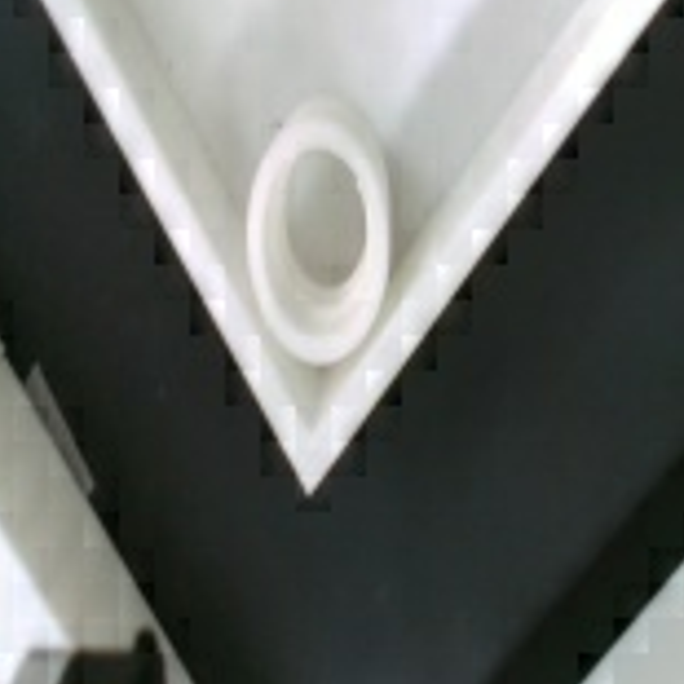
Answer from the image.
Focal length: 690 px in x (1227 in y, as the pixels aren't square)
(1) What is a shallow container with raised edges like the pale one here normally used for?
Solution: It is normally used for holding or carrying things and keeping them together.
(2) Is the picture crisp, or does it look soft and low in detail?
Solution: Soft, blurry and blocky
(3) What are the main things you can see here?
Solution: A white ring-shaped piece, a white tray, a dark surface
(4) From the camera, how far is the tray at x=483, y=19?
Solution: about 176 mm
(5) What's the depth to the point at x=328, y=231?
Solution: about 188 mm
